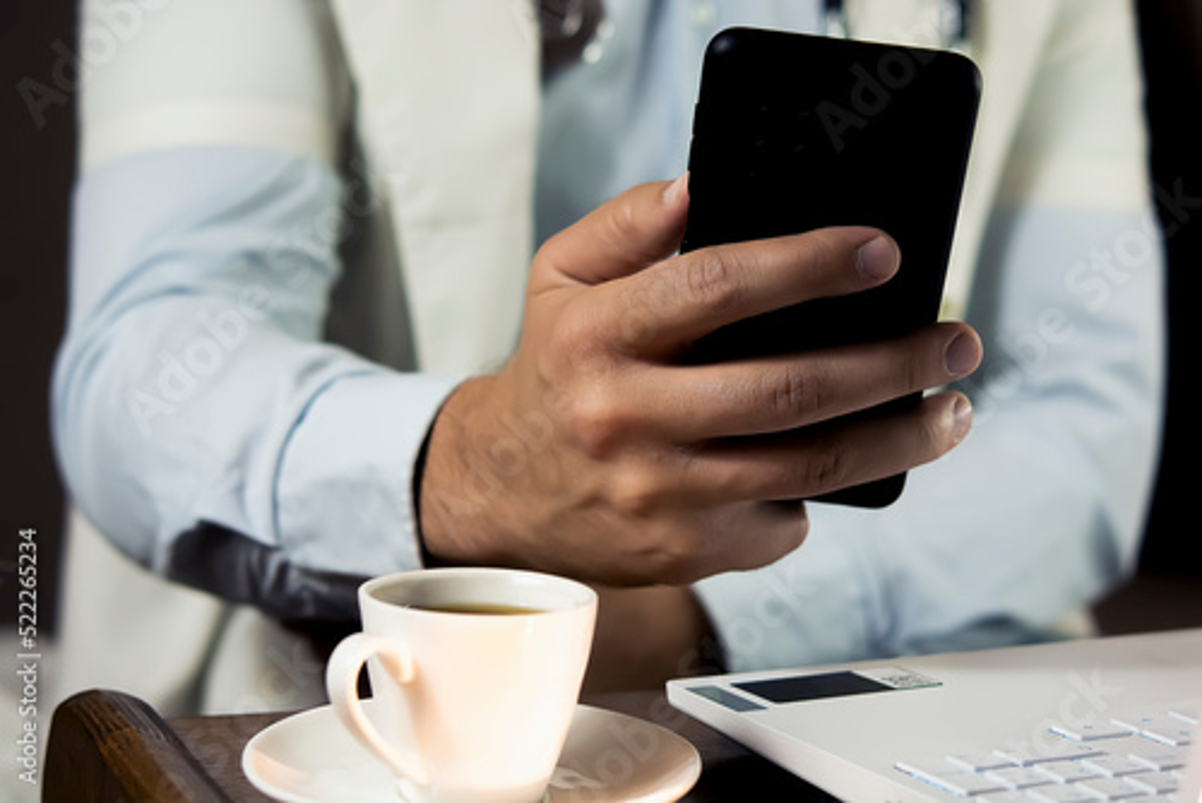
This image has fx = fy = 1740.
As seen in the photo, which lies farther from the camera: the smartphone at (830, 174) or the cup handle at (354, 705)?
The smartphone.
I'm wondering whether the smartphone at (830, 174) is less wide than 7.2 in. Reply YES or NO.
YES.
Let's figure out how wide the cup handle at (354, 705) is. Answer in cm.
2.2 cm.
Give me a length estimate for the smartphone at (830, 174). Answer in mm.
148 mm.
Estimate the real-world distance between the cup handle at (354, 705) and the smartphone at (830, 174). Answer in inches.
8.9 in.
